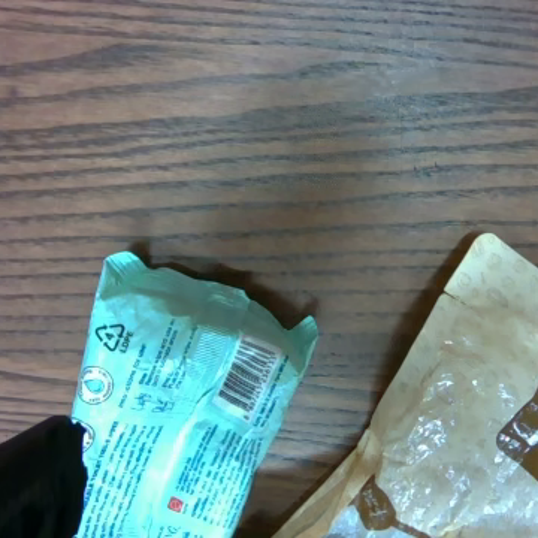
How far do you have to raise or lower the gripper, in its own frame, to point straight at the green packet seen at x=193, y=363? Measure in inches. Down 1.1 in
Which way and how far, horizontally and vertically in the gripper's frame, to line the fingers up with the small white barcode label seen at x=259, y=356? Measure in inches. Left 1.1 in, down 1.1 in
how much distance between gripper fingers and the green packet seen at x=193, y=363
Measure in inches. Approximately 3.4 in
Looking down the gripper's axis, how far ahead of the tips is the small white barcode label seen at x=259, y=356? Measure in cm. Approximately 6.8 cm
